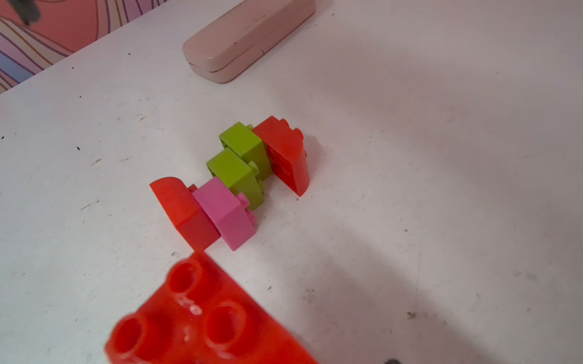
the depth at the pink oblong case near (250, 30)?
Maybe 0.327 meters.
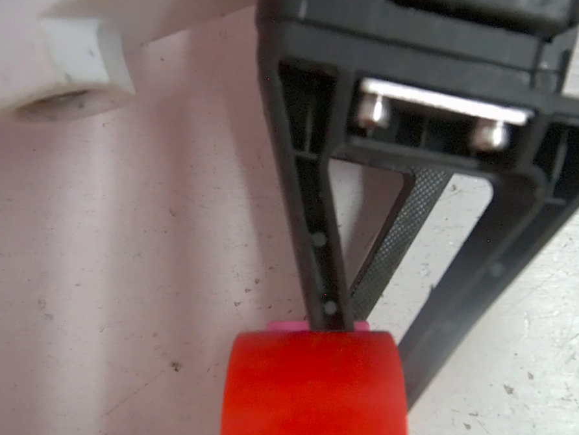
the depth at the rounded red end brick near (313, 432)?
Maybe 0.066 meters.
